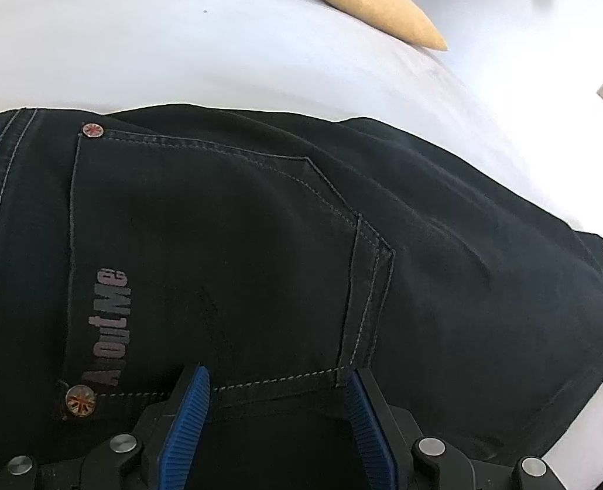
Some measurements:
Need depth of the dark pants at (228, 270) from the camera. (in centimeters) About 15.5 cm from the camera.
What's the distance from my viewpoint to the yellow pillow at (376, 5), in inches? The camera is 31.0 in from the yellow pillow at (376, 5).
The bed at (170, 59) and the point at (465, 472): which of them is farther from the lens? The bed at (170, 59), it's more distant.
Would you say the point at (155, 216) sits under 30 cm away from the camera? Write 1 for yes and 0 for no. 1
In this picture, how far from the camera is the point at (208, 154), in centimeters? It's 18.2 cm away.
